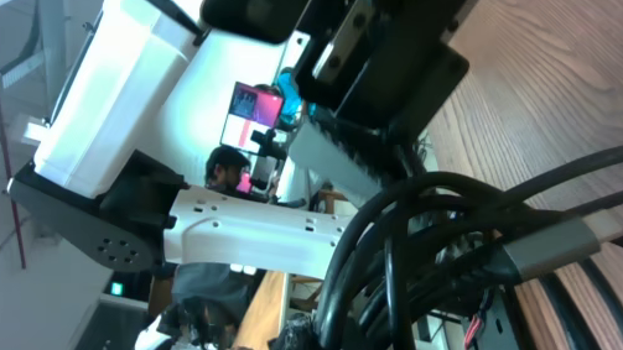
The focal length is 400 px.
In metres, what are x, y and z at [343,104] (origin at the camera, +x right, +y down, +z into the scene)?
(0.015, -0.032, 0.181)

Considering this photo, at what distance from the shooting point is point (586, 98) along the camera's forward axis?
1.334 feet

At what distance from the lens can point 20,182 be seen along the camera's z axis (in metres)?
0.325

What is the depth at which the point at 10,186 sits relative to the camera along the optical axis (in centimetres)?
32.8

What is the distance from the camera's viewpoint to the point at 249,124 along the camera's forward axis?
258.3cm

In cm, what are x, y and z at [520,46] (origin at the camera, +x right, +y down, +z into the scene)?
(29.5, -18.1, 55.1)

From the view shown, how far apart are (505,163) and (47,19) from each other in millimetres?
4290

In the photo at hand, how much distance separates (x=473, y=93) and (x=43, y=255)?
4.792 m

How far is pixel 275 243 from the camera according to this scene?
1.250 feet

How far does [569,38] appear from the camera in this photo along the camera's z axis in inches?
18.17

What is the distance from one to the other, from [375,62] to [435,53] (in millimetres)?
27

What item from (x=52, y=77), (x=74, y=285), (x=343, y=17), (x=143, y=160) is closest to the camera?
(x=343, y=17)

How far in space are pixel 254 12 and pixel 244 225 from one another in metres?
0.269

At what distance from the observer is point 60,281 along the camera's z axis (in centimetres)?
433.2

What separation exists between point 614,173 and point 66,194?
475 mm

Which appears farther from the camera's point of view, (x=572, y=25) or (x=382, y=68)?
(x=572, y=25)

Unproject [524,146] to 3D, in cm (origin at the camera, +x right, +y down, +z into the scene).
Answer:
(26.2, -3.5, 47.8)

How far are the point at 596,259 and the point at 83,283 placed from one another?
16.982ft

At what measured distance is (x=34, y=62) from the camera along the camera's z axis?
147.95 inches

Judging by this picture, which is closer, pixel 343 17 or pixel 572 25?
pixel 343 17

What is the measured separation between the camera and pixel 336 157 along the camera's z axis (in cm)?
15.8

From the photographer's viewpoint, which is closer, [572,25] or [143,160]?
[143,160]

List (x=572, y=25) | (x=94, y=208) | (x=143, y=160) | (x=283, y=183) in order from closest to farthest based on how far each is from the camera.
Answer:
1. (x=94, y=208)
2. (x=143, y=160)
3. (x=572, y=25)
4. (x=283, y=183)
